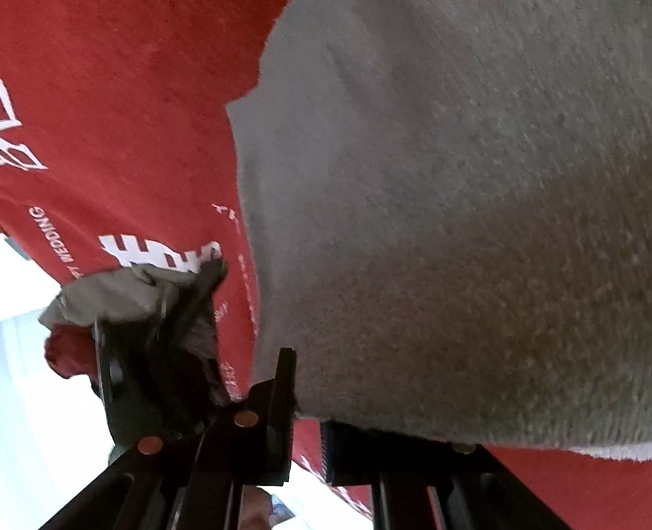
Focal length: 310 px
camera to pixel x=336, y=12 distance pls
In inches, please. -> 4.9
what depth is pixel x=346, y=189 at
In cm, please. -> 14.8
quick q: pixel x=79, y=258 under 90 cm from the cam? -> yes
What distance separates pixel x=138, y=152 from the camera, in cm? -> 30.1
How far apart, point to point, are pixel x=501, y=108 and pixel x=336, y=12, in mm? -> 107
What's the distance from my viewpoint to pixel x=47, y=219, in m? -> 0.428
